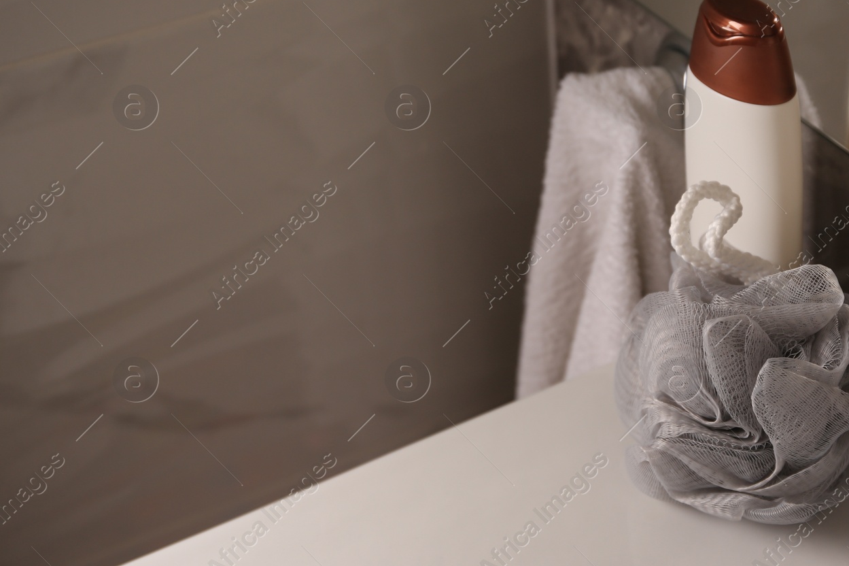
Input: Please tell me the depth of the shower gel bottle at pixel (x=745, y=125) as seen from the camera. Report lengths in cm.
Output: ~52.1 centimetres
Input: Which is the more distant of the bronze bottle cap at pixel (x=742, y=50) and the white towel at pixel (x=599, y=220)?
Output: The white towel
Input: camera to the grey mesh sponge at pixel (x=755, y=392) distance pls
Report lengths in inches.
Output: ~18.6 inches
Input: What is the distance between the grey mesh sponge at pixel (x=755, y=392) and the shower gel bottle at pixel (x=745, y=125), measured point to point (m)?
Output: ~0.124 metres
